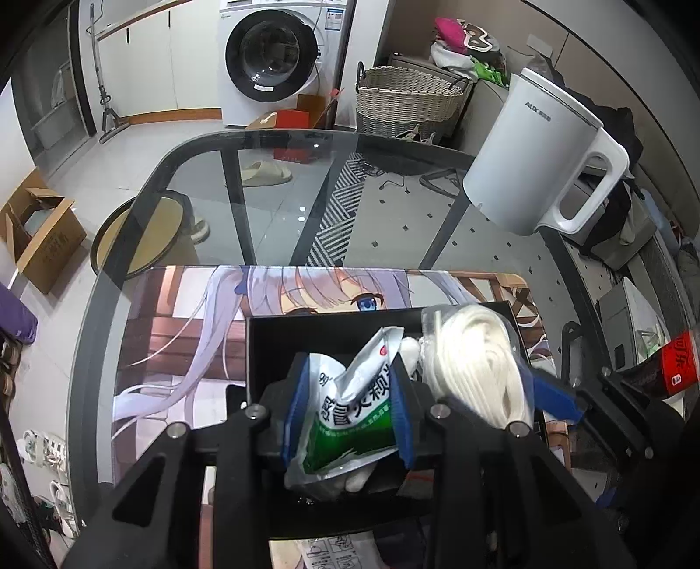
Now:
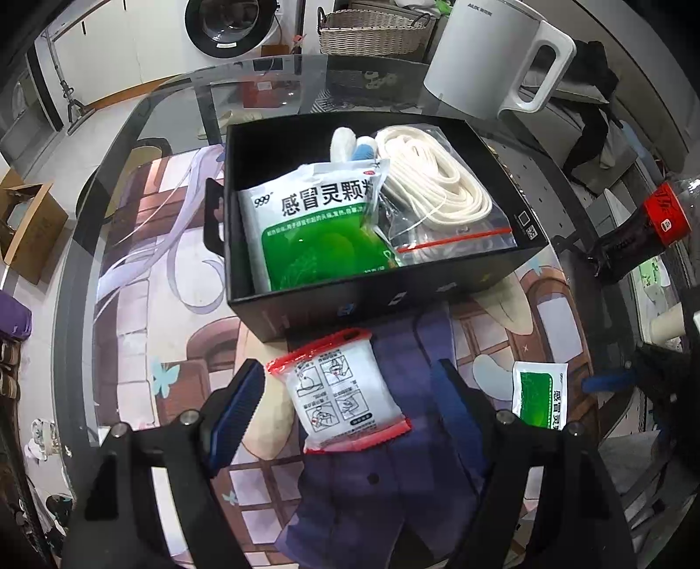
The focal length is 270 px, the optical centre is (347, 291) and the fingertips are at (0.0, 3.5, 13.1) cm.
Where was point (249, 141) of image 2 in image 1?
[267, 334]
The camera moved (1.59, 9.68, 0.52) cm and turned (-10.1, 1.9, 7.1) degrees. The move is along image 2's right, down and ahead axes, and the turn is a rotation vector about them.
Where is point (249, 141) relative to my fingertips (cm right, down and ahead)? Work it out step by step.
In image 1: (267, 334)
Lens distortion: too large to triangulate
Depth ≈ 13.9 cm
Right of the camera ≈ -6.0 cm
Down from the camera ≈ -9.2 cm
Offset = (right, down, depth) − fingertips = (-6.0, -9.2, 13.9) − (0.0, 3.5, 13.1) = (-6.0, -12.7, 0.8) cm
Between the fingers? no
